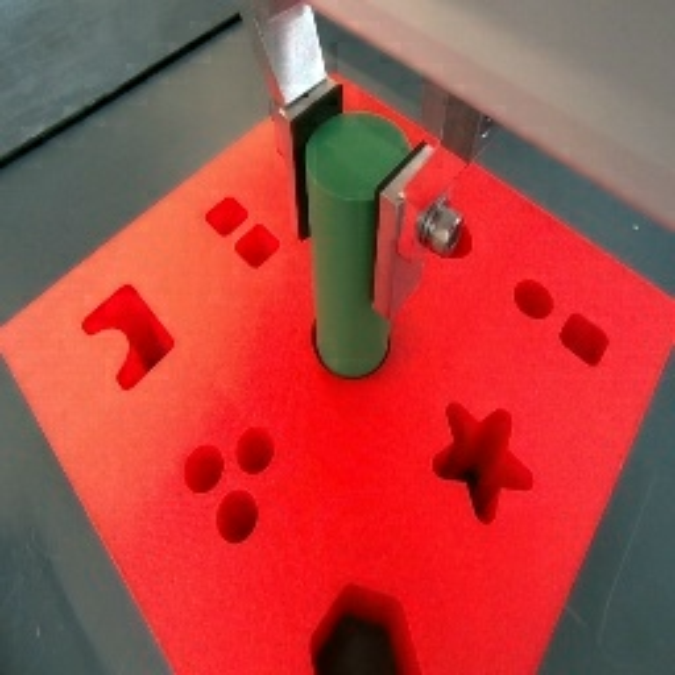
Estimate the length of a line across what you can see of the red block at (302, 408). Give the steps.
Actual span ≈ 24.4 cm
Endpoints: (42, 298), (592, 532)
Span in the image = √((592 - 42)² + (532 - 298)²) = 598 px
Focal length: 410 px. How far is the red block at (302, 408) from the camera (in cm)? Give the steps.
Distance from the camera = focal length · actual span / span in the image = 410 · 24.4 / 598 = 16.7 cm
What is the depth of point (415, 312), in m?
0.189
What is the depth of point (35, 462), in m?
0.209
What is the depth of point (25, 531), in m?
0.194
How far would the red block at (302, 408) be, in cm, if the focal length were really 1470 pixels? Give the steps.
Distance from the camera = focal length · actual span / span in the image = 1470 · 24.4 / 598 = 60.0 cm
